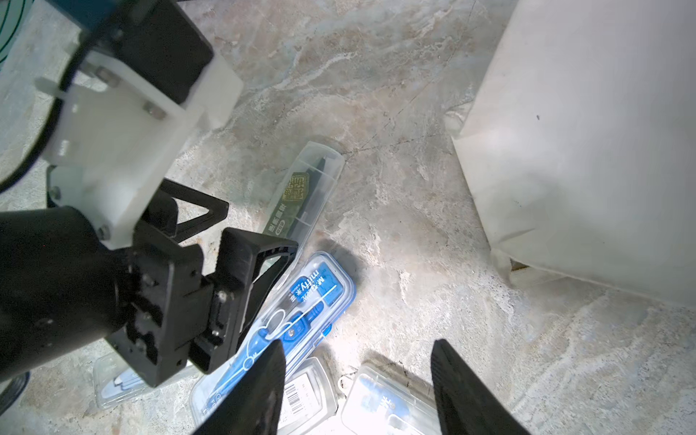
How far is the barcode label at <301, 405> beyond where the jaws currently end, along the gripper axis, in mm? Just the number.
53

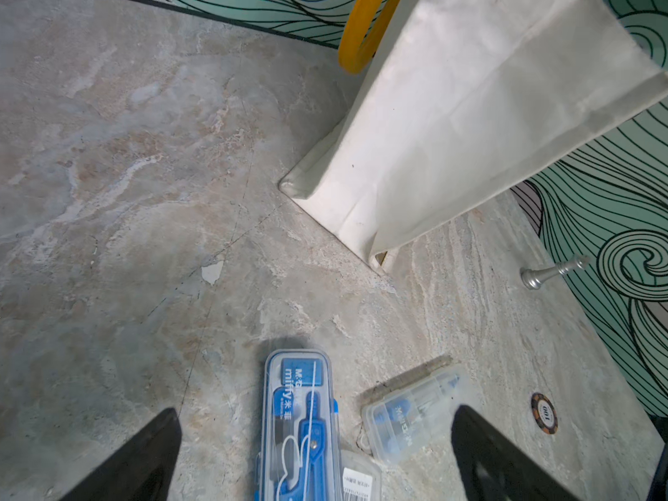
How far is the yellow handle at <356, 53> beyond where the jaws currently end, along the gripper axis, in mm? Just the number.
240

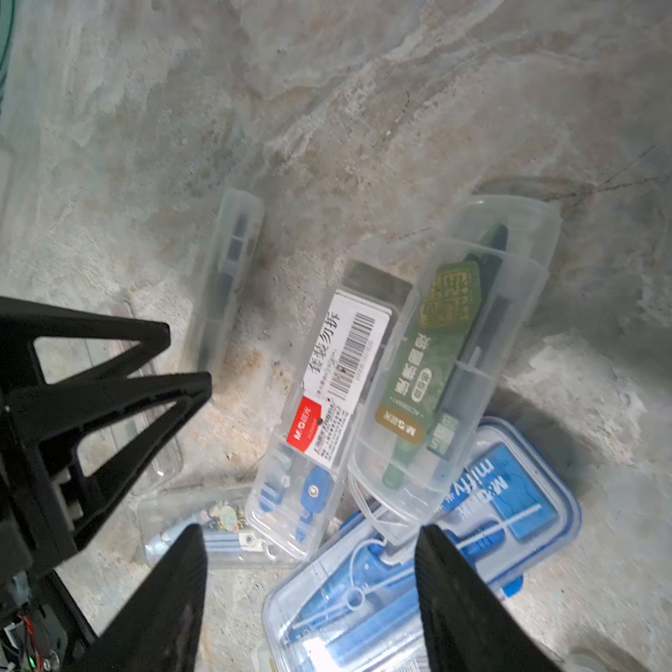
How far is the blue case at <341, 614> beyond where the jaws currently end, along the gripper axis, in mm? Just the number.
42

